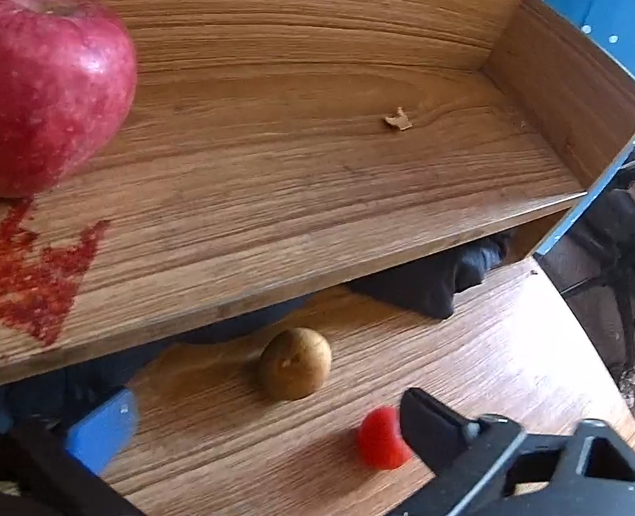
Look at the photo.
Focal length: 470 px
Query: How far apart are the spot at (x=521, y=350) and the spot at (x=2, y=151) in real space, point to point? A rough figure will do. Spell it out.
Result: Twenty-five centimetres.
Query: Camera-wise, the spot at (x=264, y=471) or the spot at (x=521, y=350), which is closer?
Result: The spot at (x=264, y=471).
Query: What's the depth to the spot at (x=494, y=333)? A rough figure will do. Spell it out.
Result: Twenty-four centimetres.
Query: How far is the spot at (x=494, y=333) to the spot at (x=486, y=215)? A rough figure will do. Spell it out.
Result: Eight centimetres.
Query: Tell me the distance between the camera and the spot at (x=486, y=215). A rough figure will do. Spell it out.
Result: Nineteen centimetres.
